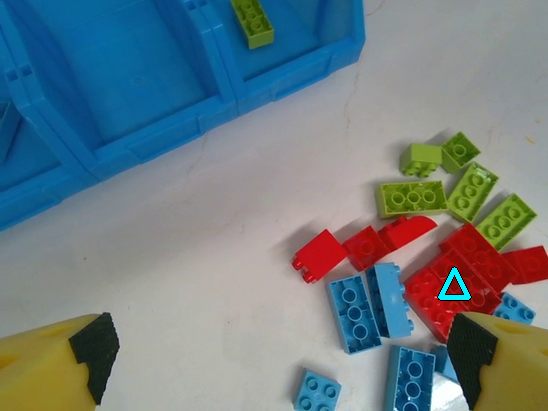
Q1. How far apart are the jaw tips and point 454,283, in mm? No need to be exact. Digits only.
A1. 278

